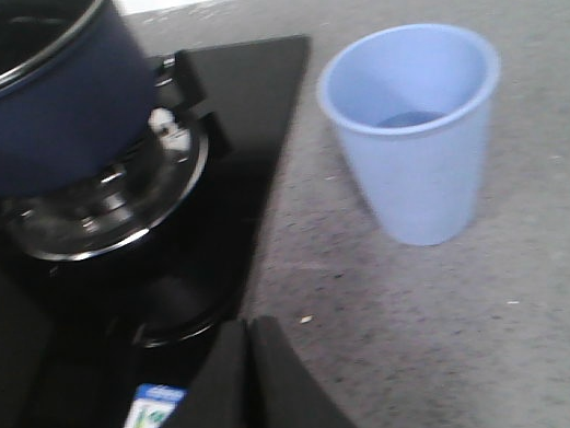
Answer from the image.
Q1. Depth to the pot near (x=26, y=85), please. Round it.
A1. 0.28 meters.

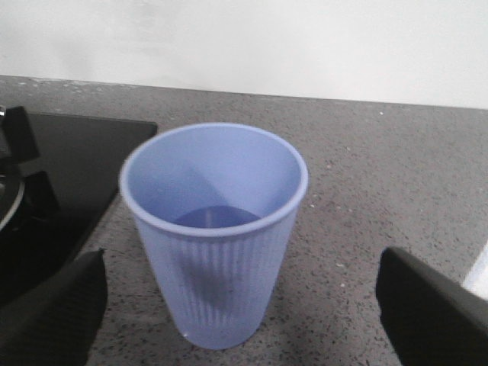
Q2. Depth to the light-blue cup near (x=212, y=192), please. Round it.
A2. 0.21 meters.

